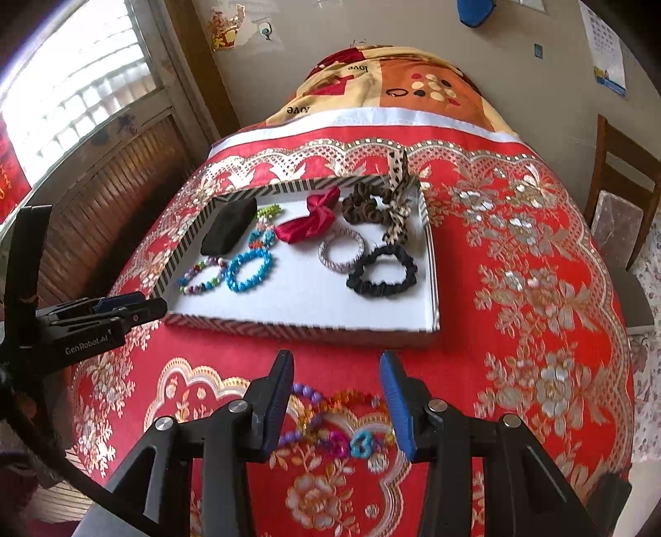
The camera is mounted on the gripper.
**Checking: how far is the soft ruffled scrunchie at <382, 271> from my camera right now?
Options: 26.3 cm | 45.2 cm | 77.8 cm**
26.3 cm

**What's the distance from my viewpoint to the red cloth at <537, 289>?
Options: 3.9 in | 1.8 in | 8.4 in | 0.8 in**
8.4 in

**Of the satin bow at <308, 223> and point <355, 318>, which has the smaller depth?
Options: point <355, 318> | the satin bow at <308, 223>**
point <355, 318>

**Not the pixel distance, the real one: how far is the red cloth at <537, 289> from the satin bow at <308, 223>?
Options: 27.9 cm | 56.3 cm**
27.9 cm

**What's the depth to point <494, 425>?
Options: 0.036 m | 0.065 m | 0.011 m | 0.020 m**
0.065 m

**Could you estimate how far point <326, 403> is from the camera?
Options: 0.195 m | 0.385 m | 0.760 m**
0.195 m

